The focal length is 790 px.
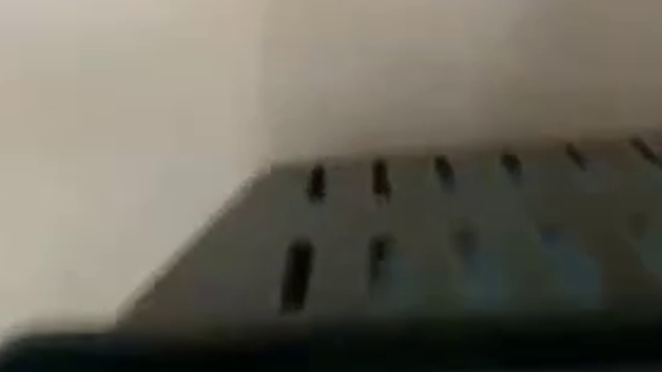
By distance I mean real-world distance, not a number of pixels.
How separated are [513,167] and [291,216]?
0.029m

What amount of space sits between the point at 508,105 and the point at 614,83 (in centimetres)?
1.2

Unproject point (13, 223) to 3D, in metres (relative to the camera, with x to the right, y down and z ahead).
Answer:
(-0.046, 0.005, 0.108)

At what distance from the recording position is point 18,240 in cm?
10.9

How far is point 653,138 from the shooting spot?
10.2cm

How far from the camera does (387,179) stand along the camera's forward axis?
0.310 ft

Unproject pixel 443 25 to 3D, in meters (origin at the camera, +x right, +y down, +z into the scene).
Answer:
(0.013, -0.019, 0.095)

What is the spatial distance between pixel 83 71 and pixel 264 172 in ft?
0.088

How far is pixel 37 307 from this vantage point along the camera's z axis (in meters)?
0.114

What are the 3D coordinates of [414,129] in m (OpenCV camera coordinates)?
(0.010, -0.007, 0.101)

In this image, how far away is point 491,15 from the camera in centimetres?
9.5

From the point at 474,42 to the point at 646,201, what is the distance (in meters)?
0.028

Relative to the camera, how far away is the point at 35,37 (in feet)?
0.312

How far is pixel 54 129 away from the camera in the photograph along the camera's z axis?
3.97 inches

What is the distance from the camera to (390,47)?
9.6 centimetres

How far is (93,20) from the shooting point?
0.094 meters

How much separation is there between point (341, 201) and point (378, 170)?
0.47 inches
